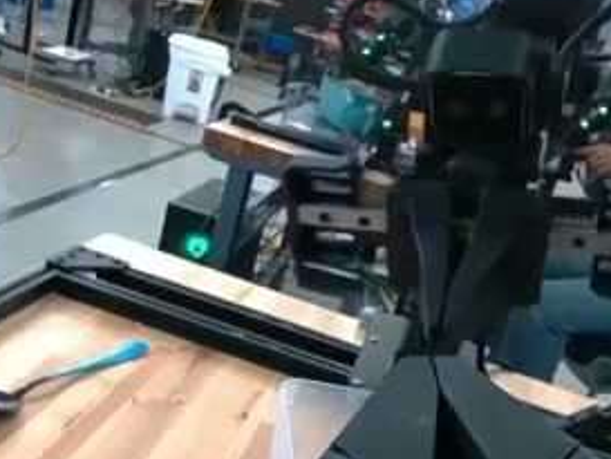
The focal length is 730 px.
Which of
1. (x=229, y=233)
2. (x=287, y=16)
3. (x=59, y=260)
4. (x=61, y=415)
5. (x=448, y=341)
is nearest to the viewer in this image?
(x=448, y=341)

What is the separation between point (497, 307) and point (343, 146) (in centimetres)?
157.0

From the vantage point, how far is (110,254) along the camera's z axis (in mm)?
821

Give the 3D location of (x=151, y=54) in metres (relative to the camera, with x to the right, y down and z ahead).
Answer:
(-1.135, -1.297, 5.597)

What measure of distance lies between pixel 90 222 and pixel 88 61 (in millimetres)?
2637

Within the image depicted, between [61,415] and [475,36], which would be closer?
[475,36]

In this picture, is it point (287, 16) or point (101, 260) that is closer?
point (101, 260)

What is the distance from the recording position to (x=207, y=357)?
0.686m

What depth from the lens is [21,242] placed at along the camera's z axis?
3.025m

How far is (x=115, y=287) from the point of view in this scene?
741 mm

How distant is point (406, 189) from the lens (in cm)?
33.0

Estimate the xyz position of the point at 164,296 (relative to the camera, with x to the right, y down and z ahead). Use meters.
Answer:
(-0.144, 0.070, 0.763)

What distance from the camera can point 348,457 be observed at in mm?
71

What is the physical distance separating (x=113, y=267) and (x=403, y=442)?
735 millimetres

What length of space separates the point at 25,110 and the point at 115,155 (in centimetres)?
76.9

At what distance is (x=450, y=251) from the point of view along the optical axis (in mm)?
328

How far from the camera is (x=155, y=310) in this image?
0.718 m

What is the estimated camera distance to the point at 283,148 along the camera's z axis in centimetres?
175.8

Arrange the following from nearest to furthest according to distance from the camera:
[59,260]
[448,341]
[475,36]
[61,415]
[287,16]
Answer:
[448,341] < [475,36] < [61,415] < [59,260] < [287,16]

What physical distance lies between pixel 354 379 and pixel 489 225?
1.304 feet

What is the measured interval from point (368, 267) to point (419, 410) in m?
0.317

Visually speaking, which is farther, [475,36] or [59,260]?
[59,260]

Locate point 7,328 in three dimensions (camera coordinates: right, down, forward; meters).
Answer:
(-0.255, 0.086, 0.645)
